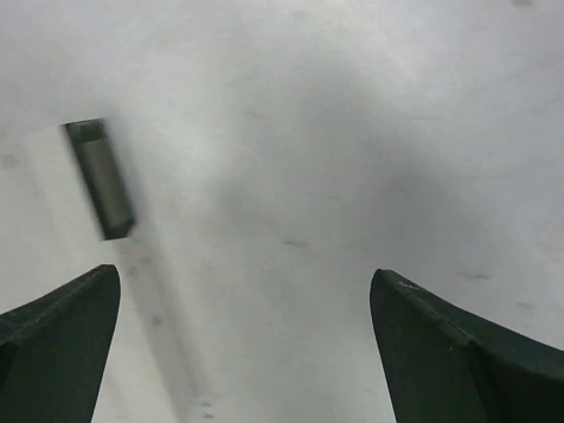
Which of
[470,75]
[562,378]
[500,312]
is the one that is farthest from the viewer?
[500,312]

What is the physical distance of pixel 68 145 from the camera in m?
0.18

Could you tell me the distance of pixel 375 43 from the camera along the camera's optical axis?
0.19 meters

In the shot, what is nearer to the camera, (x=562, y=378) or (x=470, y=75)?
(x=562, y=378)

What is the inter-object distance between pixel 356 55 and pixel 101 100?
0.370ft

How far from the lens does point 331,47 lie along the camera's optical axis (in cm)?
19.1

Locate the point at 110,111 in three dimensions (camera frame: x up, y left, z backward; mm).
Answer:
(45, 77, -207)

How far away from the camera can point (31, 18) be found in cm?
19.9

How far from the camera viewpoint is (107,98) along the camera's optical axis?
8.08 inches

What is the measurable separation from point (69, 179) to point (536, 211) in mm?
194

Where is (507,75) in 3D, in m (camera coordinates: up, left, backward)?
(0.053, -0.088, -0.188)

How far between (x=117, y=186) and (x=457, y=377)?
163mm

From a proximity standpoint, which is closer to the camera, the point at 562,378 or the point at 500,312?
the point at 562,378

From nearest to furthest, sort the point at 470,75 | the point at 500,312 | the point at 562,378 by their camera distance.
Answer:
the point at 562,378 < the point at 470,75 < the point at 500,312

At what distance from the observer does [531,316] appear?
21.2cm

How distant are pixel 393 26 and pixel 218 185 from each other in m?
0.10

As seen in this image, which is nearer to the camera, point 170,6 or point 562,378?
point 562,378

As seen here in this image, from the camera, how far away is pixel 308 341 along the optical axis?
226mm

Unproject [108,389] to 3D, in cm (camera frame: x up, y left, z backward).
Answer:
(-9.7, 9.5, -24.6)

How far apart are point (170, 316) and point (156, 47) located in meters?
0.13

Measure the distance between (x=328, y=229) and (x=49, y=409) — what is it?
0.14 meters

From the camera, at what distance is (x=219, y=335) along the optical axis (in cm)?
23.1

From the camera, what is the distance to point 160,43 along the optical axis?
0.20 meters
